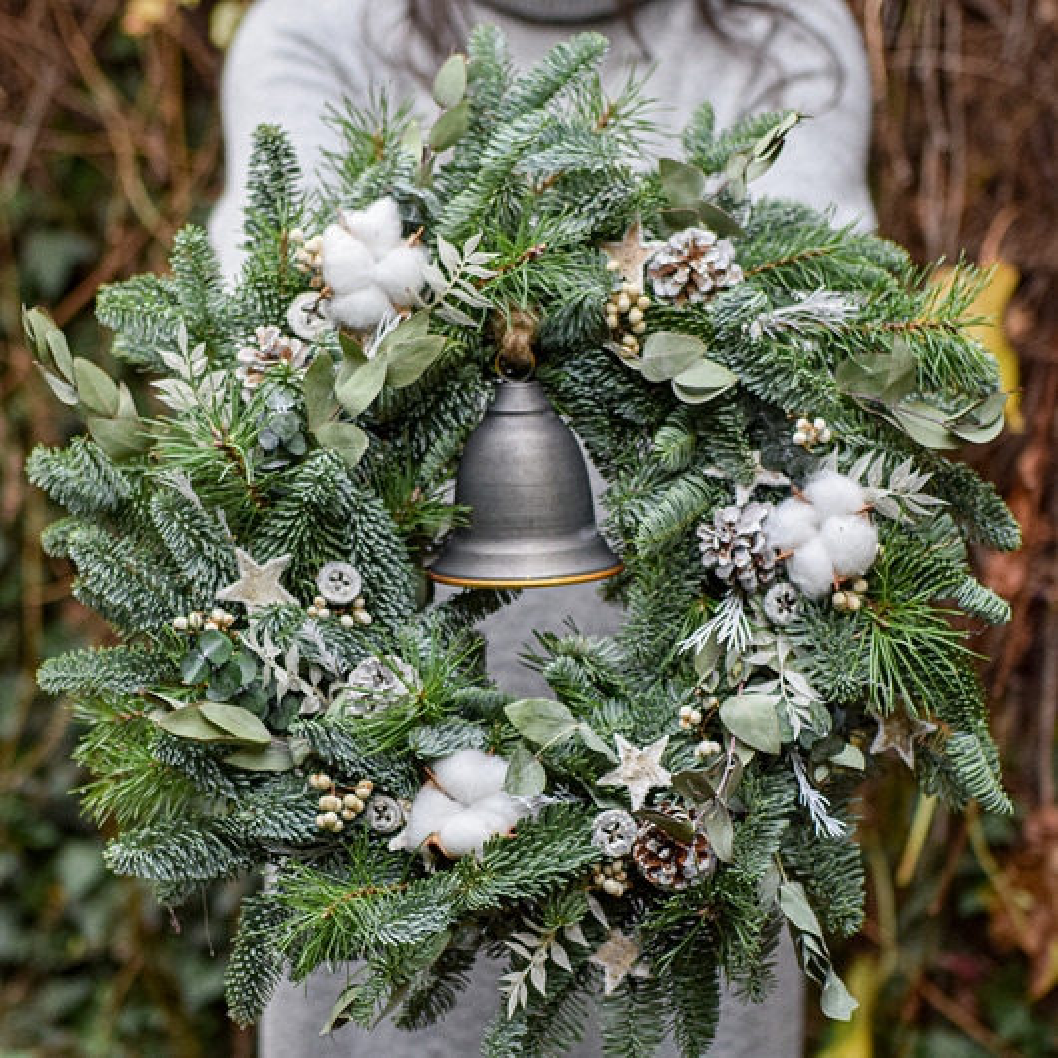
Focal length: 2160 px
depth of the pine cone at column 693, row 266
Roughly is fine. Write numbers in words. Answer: one hundred eleven centimetres
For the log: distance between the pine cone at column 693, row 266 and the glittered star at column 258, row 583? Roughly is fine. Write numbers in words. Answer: twenty-seven centimetres
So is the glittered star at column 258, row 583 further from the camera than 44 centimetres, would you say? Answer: yes
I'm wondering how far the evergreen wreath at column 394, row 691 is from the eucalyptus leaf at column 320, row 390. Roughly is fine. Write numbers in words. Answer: fifteen centimetres
